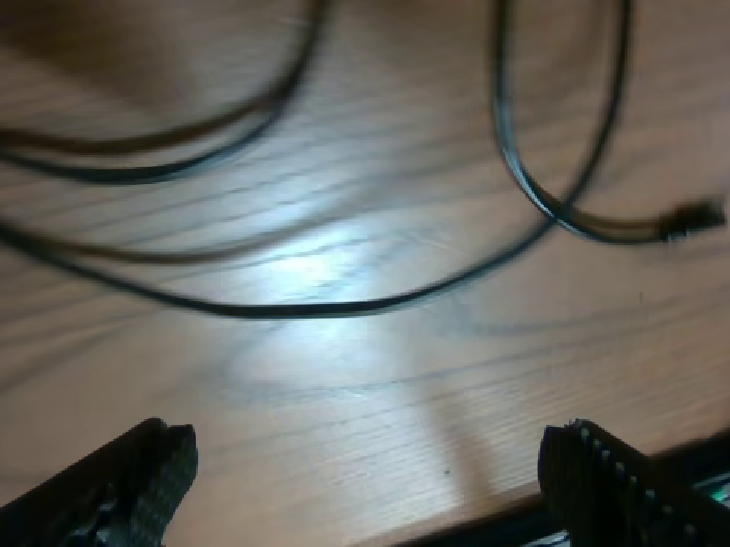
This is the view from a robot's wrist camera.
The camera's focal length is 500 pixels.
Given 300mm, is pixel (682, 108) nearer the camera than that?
Yes
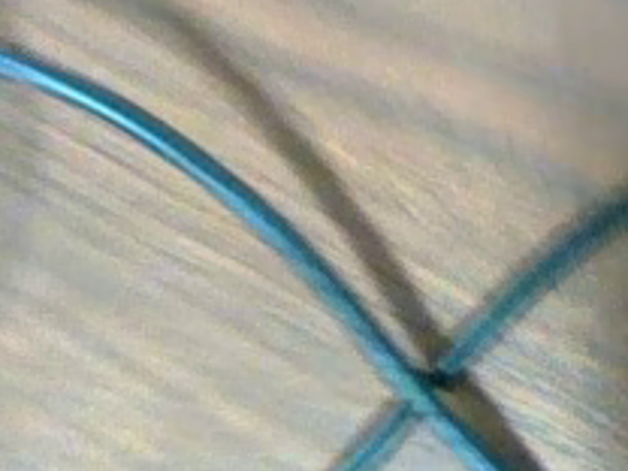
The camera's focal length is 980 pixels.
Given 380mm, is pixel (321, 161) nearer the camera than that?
Yes
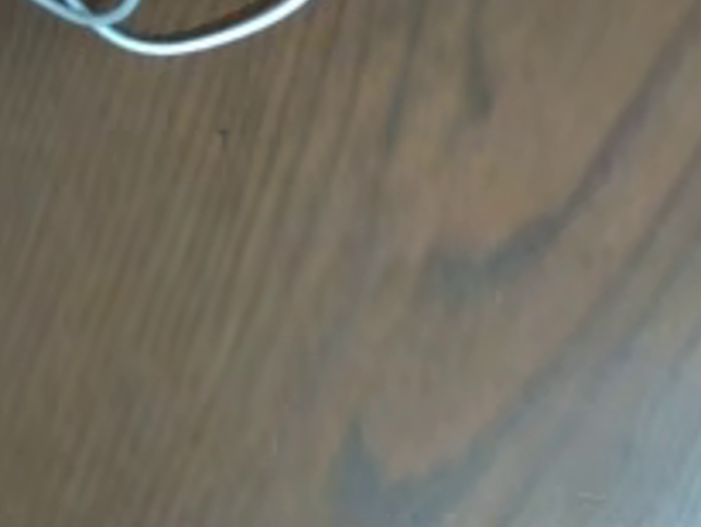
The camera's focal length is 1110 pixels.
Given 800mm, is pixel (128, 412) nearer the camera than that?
Yes
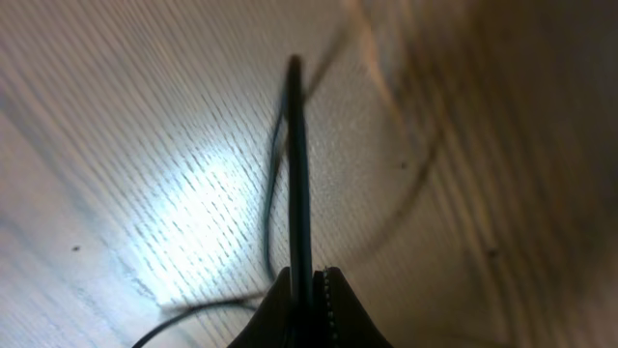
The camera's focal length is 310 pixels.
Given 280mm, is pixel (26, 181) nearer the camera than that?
Yes
